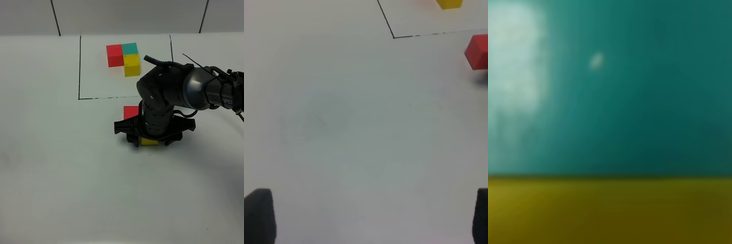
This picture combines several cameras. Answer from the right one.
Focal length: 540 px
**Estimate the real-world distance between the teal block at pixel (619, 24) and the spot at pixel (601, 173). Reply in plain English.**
roughly 2.4 centimetres

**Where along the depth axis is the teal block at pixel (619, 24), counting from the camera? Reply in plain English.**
Roughly 8.2 centimetres.

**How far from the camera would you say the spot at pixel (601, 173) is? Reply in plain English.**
The spot at pixel (601, 173) sits about 8.9 centimetres away.

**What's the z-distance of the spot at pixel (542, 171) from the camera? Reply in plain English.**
Its depth is about 8.9 centimetres.

